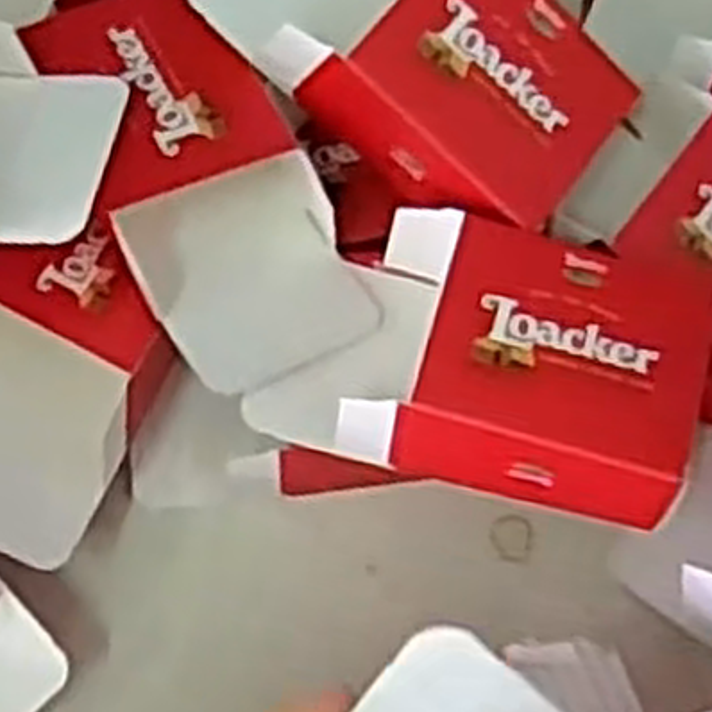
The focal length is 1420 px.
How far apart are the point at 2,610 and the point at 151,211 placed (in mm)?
160

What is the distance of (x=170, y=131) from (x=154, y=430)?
0.134 meters

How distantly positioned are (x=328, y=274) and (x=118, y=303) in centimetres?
8.5

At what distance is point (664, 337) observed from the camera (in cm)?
52.1

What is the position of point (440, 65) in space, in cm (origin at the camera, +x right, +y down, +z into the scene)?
(3.2, -11.0, 53.3)

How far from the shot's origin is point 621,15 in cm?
60.8

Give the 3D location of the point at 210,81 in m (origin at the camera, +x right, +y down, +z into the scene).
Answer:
(-0.057, -0.108, 0.550)

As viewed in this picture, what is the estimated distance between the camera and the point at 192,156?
21.02 inches

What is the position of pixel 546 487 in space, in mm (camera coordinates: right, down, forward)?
(69, 47, 529)

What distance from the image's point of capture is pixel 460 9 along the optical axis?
535 mm

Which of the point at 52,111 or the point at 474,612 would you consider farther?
the point at 474,612

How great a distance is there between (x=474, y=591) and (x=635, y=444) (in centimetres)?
11.1

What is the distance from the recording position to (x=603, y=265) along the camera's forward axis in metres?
0.534

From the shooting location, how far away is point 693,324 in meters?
0.526

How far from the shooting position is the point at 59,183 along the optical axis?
0.512m

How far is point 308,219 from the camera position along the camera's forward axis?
1.900 feet

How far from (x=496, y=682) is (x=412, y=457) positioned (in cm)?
24.6

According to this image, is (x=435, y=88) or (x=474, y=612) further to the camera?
(x=474, y=612)

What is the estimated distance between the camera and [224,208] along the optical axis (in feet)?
1.875
